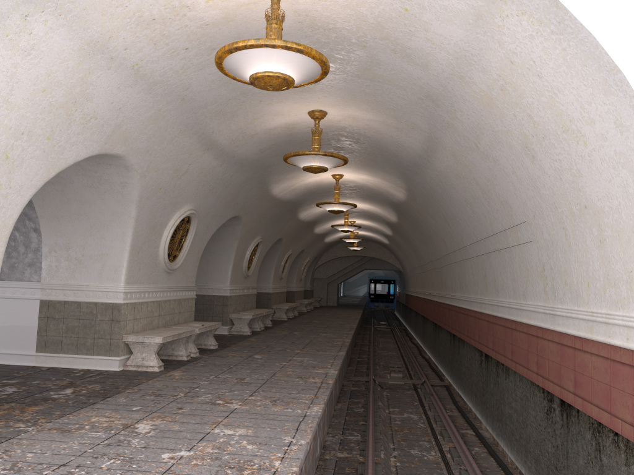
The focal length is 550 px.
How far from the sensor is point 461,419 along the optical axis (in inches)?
397

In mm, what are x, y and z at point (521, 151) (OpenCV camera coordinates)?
(2065, -865, 5542)

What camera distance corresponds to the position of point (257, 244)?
1580 centimetres

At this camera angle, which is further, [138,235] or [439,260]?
[439,260]

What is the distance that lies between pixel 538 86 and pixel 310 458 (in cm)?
372

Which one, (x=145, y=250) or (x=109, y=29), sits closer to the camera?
(x=109, y=29)

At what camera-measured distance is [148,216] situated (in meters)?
8.35

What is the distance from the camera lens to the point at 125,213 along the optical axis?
7.91 metres

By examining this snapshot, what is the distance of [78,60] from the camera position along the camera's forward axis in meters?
4.97

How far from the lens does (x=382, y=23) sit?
5.25 meters

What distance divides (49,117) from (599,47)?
4678mm

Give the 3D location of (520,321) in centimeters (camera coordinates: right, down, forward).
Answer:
(263, 109, 710)

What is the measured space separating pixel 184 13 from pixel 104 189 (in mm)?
3379

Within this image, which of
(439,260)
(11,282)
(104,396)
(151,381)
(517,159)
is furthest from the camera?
(439,260)

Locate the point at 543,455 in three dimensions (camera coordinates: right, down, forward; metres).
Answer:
(2.65, 2.55, 6.40)

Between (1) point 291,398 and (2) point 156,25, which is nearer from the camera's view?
(2) point 156,25

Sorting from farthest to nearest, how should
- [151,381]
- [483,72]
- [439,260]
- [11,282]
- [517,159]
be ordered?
[439,260]
[11,282]
[151,381]
[517,159]
[483,72]

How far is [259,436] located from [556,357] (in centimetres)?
319

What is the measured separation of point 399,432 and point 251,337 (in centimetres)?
502

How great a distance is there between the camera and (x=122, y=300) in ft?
26.4

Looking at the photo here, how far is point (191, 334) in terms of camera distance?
30.5 ft

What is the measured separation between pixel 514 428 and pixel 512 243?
267cm

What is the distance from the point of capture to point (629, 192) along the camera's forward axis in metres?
3.88
